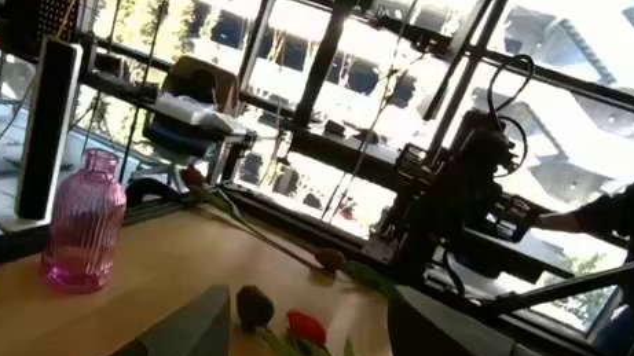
**Question:** If the photo were rotated a quarter turn clockwise, would the pink vase end up nearer the bottom or top?
**Answer:** Top

**Question:** Turning the photo upside down by spinning it 180 degrees, on which side would the pink vase appear, left or right?
**Answer:** Right

